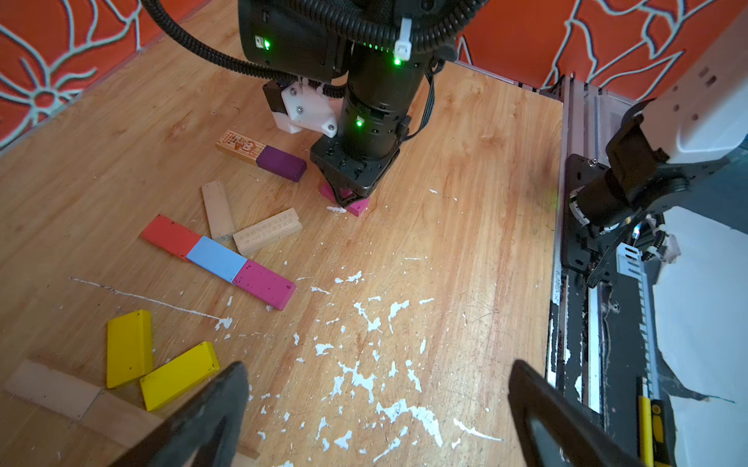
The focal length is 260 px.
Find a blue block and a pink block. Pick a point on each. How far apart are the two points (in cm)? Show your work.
Blue block: pixel (209, 255), depth: about 29.2 cm
Pink block: pixel (271, 287), depth: about 28.5 cm
Offset in the image plane: about 8.0 cm
Depth offset = 29.2 - 28.5 = 0.7 cm
Distance = sqrt(offset in the image plane^2 + depth offset^2) = sqrt(8.0^2 + 0.7^2) = 8.0 cm
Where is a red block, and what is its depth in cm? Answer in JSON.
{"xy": [167, 234], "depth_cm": 29.8}
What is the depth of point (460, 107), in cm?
46.6
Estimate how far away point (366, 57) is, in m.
0.185
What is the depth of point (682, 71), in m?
0.483
